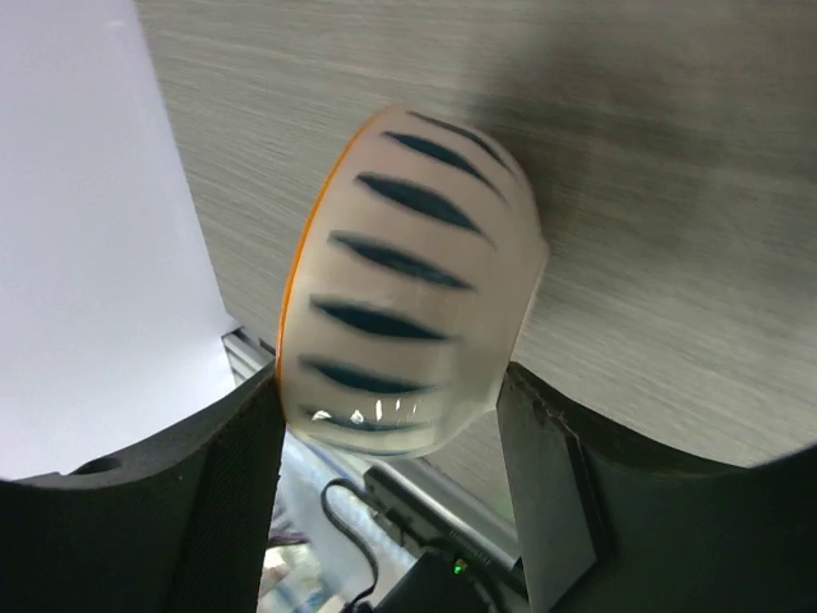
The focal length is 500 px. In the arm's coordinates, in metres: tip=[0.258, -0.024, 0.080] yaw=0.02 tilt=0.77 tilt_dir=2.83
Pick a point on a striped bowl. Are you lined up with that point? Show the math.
Striped bowl: pixel (409, 281)
Spot straight below the gripper: (398, 370)
Offset right in the picture ≈ 0.009 m
Offset up in the picture ≈ 0.039 m
Picture right, in the arm's axes = (cos(yaw), sin(yaw)) = (cos(0.02), sin(0.02)) = (1.000, 0.020)
Picture up, in the arm's axes = (-sin(yaw), cos(yaw)) = (-0.020, 1.000)
Move = offset right · picture right + offset up · picture up = 0.009 · (1.000, 0.020) + 0.039 · (-0.020, 1.000) = (0.008, 0.039) m
Goal = tip + move = (0.258, -0.024) + (0.008, 0.039) = (0.266, 0.015) m
Length of the move = √(0.008² + 0.039²) = 0.040 m
Lined up (within 0.02 m)? 0.040 ≥ 0.02, so no
